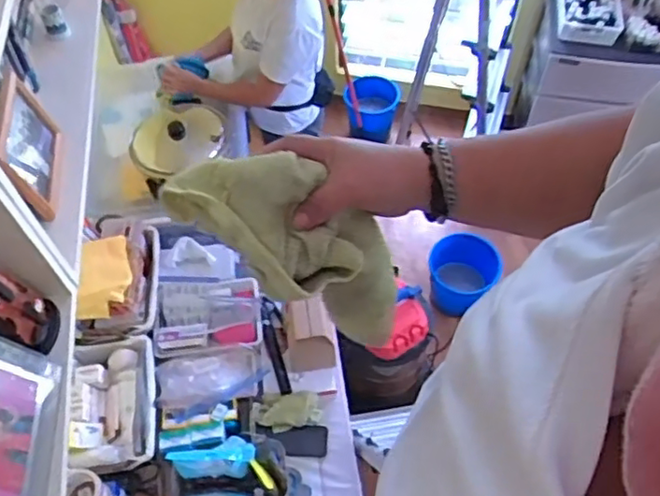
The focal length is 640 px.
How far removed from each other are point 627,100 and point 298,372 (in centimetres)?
153.3

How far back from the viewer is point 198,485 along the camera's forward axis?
1465 millimetres

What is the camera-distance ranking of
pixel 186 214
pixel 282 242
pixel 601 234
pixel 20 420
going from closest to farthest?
pixel 601 234 < pixel 282 242 < pixel 186 214 < pixel 20 420

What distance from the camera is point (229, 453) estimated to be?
4.517 feet

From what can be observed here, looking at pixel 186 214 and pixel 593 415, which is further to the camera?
pixel 186 214

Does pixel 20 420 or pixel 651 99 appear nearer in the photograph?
pixel 651 99

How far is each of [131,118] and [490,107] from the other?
1245mm

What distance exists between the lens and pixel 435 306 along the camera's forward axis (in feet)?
8.324

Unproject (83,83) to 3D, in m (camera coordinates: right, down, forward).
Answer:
(-0.522, -0.348, 1.348)

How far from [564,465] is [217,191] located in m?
0.329

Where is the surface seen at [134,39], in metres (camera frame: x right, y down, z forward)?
(-0.827, -0.879, 2.688)

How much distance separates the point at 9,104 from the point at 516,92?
2.154 meters

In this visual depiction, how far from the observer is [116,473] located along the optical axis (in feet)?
4.854

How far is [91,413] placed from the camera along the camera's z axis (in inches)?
60.47

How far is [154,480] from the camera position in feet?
4.966

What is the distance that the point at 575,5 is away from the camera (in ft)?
7.414

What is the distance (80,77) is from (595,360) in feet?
4.400

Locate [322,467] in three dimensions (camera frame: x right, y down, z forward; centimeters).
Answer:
(-1.7, 54.1, 157.1)

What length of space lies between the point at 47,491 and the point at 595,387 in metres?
0.820

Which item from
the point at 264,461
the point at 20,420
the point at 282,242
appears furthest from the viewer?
the point at 264,461

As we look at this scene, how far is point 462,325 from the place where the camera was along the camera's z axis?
35.5cm

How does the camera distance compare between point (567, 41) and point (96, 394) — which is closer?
point (96, 394)

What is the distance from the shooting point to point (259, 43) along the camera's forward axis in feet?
5.966
